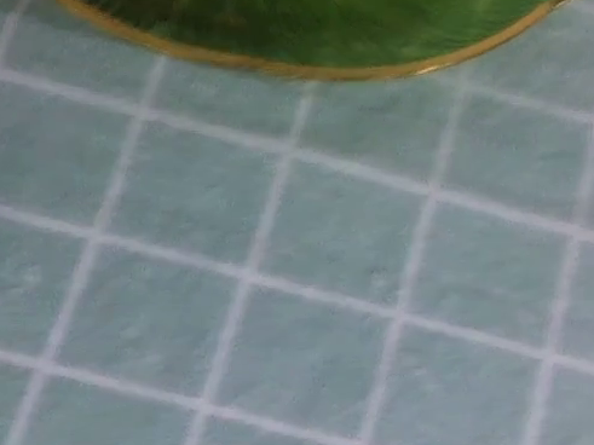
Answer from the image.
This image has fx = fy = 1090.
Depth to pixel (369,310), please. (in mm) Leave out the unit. 337
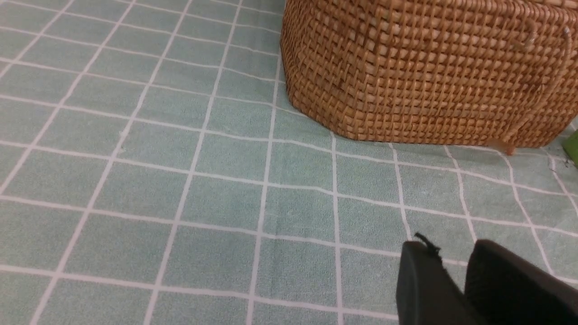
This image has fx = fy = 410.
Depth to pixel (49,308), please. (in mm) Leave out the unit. 188
